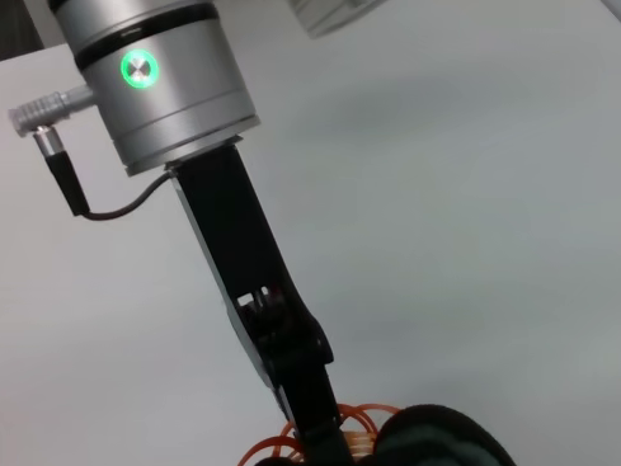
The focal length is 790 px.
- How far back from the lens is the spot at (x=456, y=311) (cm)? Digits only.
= 46.6
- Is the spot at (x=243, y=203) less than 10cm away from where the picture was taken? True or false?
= False
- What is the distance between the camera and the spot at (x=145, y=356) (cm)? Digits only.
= 46.5
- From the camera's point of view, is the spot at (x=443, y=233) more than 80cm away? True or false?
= False
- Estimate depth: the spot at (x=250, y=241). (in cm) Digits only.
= 26.1
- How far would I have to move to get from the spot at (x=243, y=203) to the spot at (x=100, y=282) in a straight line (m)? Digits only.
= 0.259
